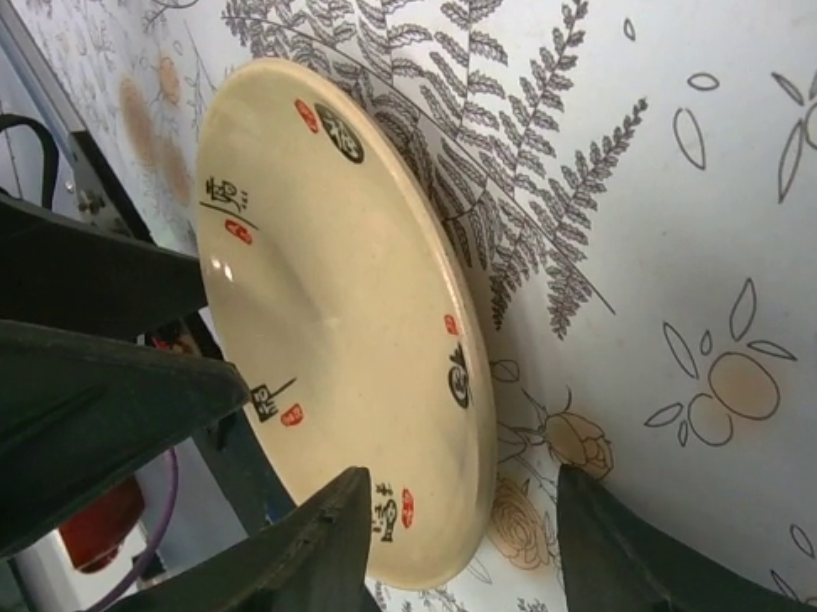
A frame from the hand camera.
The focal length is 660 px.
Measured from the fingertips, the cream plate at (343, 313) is 8.0 cm away.
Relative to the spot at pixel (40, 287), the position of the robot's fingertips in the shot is lower.
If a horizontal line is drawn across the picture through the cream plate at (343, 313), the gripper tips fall below it.
